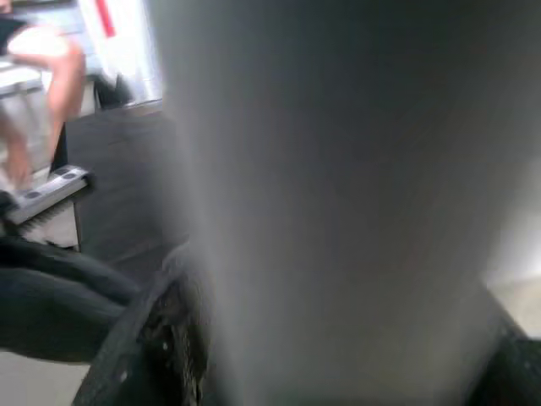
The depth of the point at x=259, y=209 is 0.049 m.
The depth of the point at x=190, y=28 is 0.040 m.
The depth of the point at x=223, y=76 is 0.042 m.
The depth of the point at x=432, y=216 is 0.048 m.
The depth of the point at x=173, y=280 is 0.070 m.
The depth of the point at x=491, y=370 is 0.062 m.
